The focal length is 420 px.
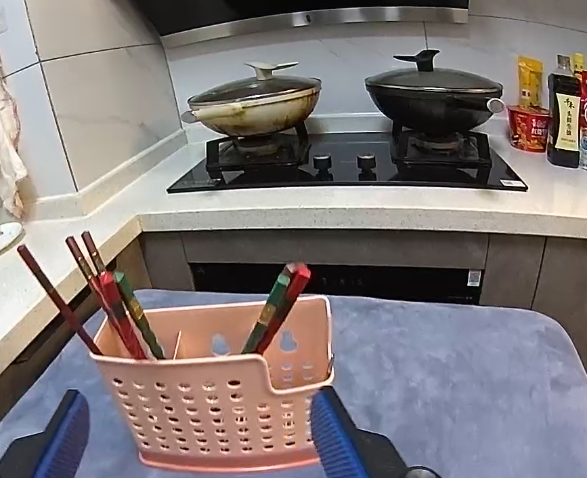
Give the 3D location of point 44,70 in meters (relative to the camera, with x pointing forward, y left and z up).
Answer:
(0.698, 0.480, 0.365)

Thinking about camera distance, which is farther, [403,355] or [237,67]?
[237,67]

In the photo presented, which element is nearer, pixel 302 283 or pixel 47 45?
pixel 302 283

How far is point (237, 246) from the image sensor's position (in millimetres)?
805

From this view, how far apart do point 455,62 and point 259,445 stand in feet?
3.771

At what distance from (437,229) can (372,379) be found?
0.357 metres

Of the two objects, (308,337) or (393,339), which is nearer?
(308,337)

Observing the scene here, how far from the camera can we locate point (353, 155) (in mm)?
982

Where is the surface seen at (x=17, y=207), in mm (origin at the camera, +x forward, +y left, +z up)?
(832, 638, 92)

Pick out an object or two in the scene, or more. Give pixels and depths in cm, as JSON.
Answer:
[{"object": "holder", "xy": [218, 396], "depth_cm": 29.5}]

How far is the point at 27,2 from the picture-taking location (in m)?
0.629

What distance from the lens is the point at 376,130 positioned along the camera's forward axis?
3.926 ft

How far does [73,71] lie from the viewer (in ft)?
2.588

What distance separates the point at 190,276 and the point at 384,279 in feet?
1.306

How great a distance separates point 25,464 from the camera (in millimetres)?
69

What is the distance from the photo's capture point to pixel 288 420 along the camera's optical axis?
0.316 m

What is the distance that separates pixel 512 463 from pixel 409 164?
0.683 m

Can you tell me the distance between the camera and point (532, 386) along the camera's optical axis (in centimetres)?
40.1
